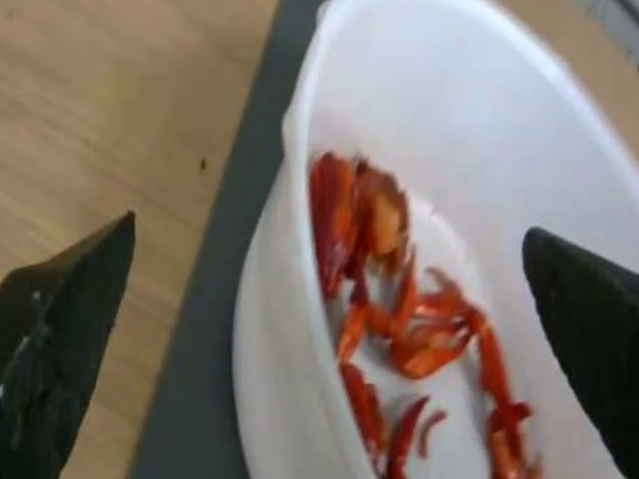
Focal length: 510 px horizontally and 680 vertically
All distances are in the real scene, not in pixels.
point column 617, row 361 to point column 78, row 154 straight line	20.8 cm
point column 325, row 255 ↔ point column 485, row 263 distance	11.2 cm
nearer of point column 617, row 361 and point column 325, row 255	point column 617, row 361
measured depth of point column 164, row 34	27.2 cm
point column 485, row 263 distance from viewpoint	29.4 cm
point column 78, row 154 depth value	21.8 cm
